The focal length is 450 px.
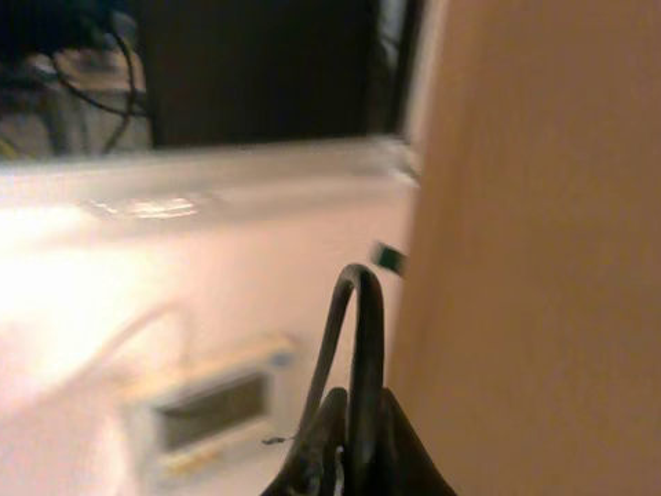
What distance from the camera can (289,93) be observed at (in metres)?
0.357

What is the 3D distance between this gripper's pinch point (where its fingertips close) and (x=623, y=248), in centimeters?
21.8

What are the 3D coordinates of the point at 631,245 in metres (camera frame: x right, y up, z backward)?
(0.167, 0.001, -0.236)

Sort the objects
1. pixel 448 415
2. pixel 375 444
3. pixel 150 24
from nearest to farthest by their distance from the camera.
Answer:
pixel 375 444, pixel 150 24, pixel 448 415

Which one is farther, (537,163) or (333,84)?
(333,84)

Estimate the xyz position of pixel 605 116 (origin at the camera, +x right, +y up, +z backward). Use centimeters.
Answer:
(15.4, 7.4, -23.7)

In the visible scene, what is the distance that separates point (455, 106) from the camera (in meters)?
0.333

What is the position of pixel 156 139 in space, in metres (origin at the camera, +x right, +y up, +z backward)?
(-0.119, 0.074, -0.315)

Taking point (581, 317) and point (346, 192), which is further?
point (346, 192)

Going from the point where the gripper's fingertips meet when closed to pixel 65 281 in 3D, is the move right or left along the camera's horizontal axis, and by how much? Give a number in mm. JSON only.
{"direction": "left", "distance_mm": 152}

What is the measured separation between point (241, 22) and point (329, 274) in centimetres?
19.5

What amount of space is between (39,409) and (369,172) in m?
0.279

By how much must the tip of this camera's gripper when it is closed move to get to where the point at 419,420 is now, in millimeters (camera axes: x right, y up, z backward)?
(85, -142, -356)

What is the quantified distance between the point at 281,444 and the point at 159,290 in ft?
0.745

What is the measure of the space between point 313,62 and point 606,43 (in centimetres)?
21.2

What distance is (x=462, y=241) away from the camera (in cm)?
35.2

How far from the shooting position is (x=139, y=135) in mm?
307

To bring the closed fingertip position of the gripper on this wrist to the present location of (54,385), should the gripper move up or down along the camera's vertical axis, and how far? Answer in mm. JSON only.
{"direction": "down", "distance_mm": 49}

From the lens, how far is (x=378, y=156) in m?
0.388

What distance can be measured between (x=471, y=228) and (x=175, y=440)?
28.2 cm

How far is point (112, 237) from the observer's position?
0.260 metres

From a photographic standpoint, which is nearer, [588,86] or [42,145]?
[588,86]

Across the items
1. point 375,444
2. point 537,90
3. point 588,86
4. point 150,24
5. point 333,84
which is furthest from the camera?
point 333,84

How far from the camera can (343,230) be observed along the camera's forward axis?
13.59 inches

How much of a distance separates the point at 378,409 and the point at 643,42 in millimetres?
244

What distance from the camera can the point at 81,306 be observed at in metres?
0.268

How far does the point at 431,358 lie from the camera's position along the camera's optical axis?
41.3cm
